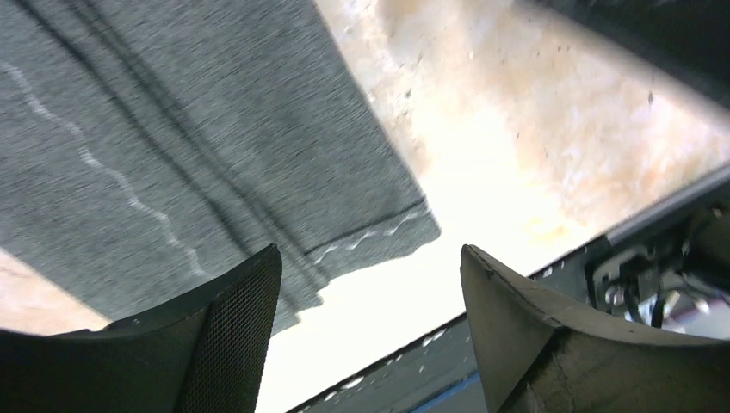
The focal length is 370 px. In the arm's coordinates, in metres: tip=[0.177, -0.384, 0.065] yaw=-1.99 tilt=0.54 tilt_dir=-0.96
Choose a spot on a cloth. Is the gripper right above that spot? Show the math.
Cloth: pixel (196, 150)
Where the gripper would land: (341, 204)
Offset right in the picture ~ -0.064 m
Offset up in the picture ~ 0.034 m
Picture right, in the arm's axes = (cos(yaw), sin(yaw)) = (cos(-1.99), sin(-1.99)) = (-0.407, -0.913)
Picture up, in the arm's axes = (-sin(yaw), cos(yaw)) = (0.913, -0.407)
Move = offset right * picture right + offset up * picture up = -0.064 * (-0.407, -0.913) + 0.034 * (0.913, -0.407) = (0.057, 0.045) m
Goal = tip + move = (0.177, -0.384) + (0.057, 0.045) = (0.234, -0.339) m
Length of the move = sqrt(0.057**2 + 0.045**2) = 0.073 m
Lined up (within 0.02 m)? 0.073 >= 0.02, so no
